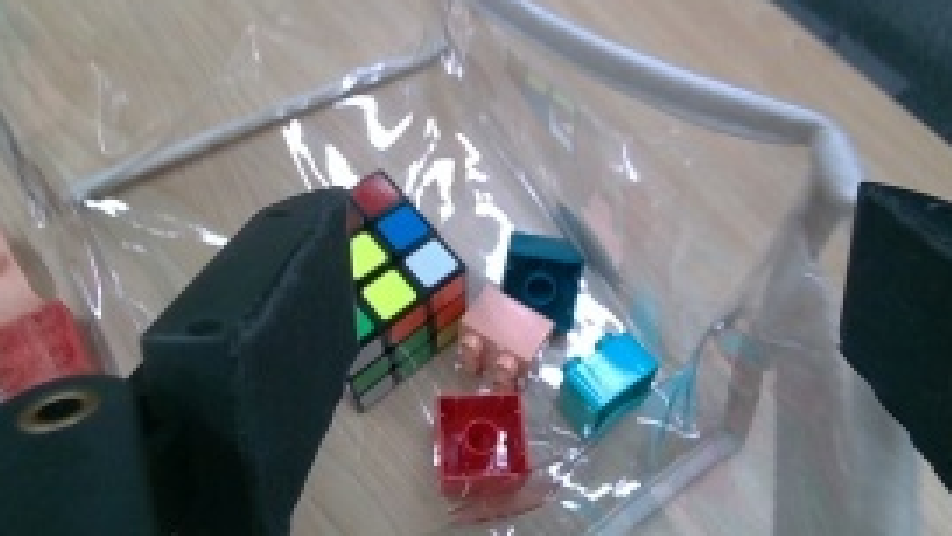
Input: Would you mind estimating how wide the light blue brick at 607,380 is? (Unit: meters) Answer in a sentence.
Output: The physical width of the light blue brick at 607,380 comes out to 0.026 meters.
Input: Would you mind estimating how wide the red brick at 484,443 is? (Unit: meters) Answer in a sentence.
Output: The physical width of the red brick at 484,443 comes out to 0.034 meters.
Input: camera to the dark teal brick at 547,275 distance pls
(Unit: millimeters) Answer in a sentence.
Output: The dark teal brick at 547,275 lies at roughly 311 millimeters from the camera.
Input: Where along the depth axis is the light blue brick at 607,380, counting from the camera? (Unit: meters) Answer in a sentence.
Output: Seen from the camera, the light blue brick at 607,380 lies at a depth of 0.283 meters.
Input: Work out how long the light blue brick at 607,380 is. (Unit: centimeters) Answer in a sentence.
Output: Lengthwise, the light blue brick at 607,380 comes in at around 3.9 centimeters.
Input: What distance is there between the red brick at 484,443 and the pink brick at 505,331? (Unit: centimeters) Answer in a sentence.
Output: The pink brick at 505,331 lies at a distance from the red brick at 484,443 of about 4.2 centimeters.
